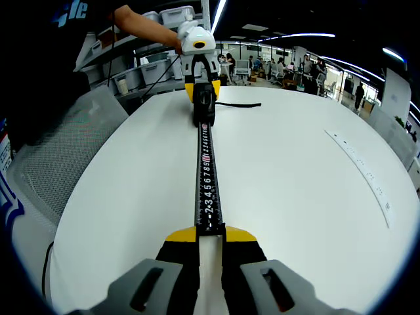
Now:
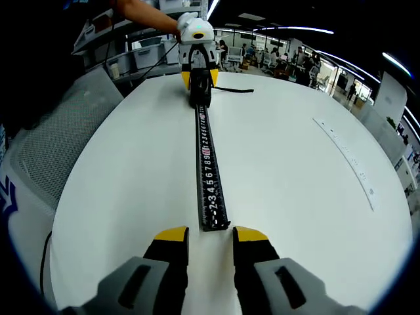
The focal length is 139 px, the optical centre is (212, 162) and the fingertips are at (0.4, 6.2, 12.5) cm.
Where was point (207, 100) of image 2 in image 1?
[211, 117]
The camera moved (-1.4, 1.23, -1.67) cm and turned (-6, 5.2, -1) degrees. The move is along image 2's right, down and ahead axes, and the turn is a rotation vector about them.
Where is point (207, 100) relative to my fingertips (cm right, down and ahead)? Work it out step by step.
In image 1: (211, 117)
Lens distortion: small
Corrected for the turn = (211, 117) rotated by (6, -5.2, 1) degrees = (199, 100)
Parallax in x = 199 − 207 = -8 px, too small to triangulate
Depth ≈ 27.6 cm
Right of the camera ≈ -0.9 cm
Down from the camera ≈ -13.3 cm
From the fingertips = (right, down, depth) − fingertips = (-0.9, -13.3, 27.6) − (0.4, 6.2, 12.5) = (-1.3, -19.5, 15.1) cm
Between the fingers? no
